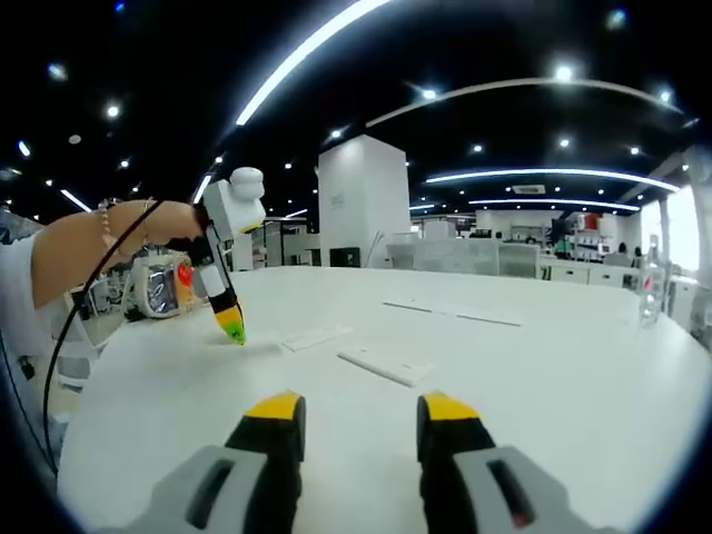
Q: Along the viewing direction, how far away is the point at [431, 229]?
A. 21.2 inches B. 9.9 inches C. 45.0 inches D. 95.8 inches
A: D
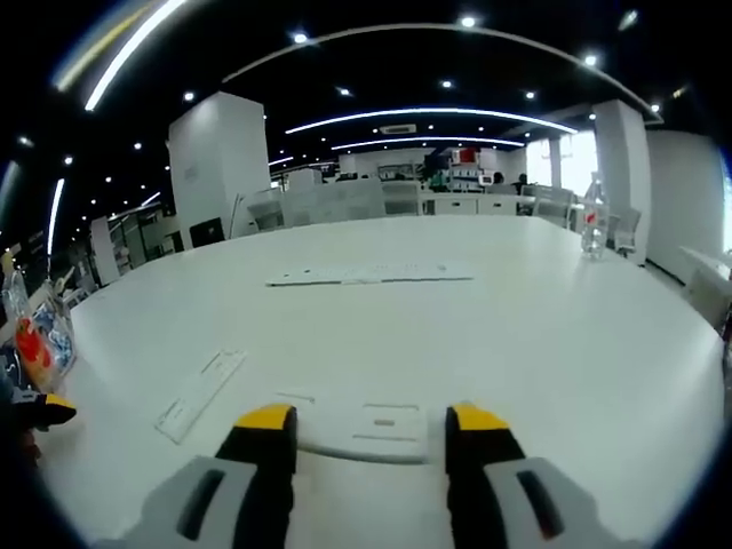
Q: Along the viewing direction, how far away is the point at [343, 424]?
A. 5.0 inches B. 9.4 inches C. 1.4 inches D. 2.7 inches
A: A
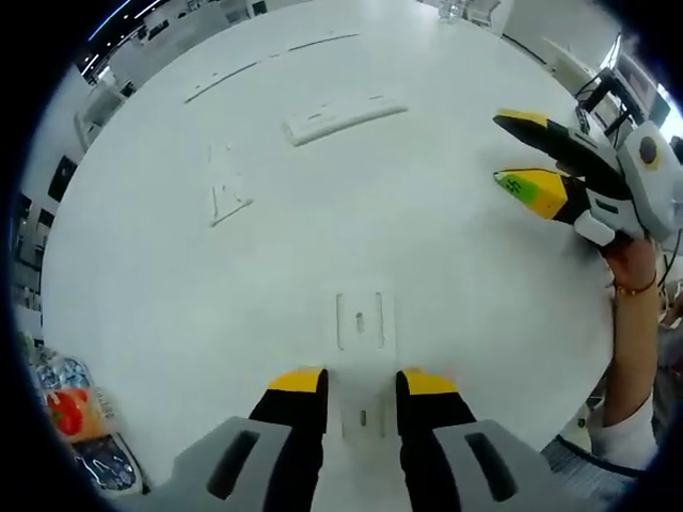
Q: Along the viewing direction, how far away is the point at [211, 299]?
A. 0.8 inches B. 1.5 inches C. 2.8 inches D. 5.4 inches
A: D
